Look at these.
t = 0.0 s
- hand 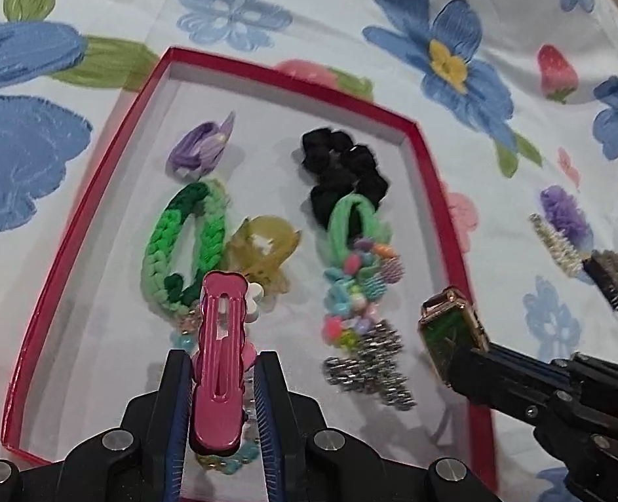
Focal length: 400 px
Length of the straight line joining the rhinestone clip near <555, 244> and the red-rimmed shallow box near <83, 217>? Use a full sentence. Going straight from the rhinestone clip near <555, 244> to the red-rimmed shallow box near <83, 217> covers 0.453 m.
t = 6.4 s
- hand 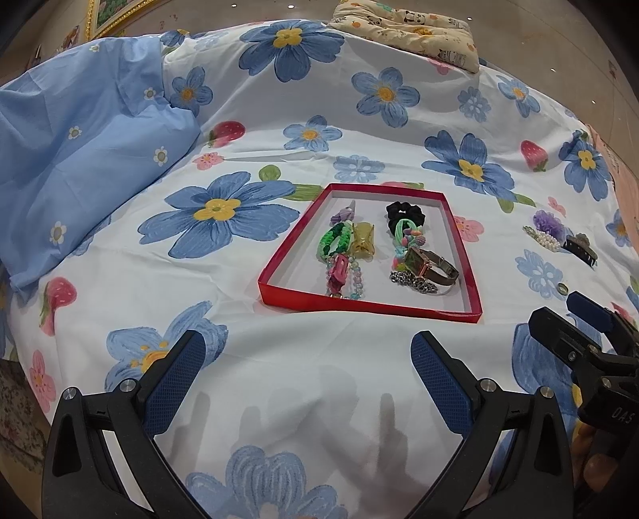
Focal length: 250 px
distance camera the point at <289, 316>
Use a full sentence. The z-distance from the camera to the point at <289, 316> is 0.174 m.
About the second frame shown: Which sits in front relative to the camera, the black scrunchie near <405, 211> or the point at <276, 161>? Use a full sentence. The black scrunchie near <405, 211> and the point at <276, 161> differ in depth, and the closer of them is the black scrunchie near <405, 211>.
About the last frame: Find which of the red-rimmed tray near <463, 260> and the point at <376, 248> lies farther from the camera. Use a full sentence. Comparing how far the red-rimmed tray near <463, 260> and the point at <376, 248> are from the camera, the farther is the point at <376, 248>.
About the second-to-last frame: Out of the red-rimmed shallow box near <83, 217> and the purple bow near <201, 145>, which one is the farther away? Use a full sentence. Out of the red-rimmed shallow box near <83, 217> and the purple bow near <201, 145>, the one further from the camera is the purple bow.
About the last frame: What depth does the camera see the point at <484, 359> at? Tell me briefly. The point at <484, 359> is at a depth of 0.143 m.
